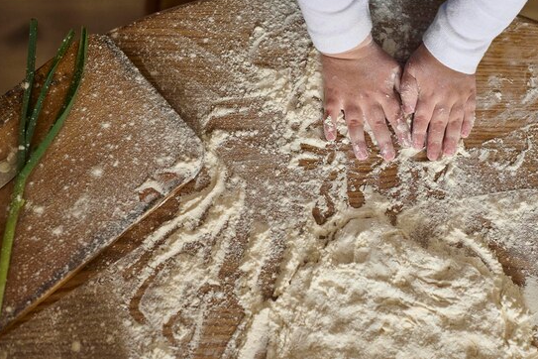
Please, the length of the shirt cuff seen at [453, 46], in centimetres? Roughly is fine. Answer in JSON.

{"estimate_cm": 7}

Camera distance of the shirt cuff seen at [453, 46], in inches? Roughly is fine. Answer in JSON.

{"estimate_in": 39}

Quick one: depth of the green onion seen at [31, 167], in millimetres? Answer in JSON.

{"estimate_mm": 932}

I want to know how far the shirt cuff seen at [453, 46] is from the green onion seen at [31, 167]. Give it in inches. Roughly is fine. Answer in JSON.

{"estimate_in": 19}

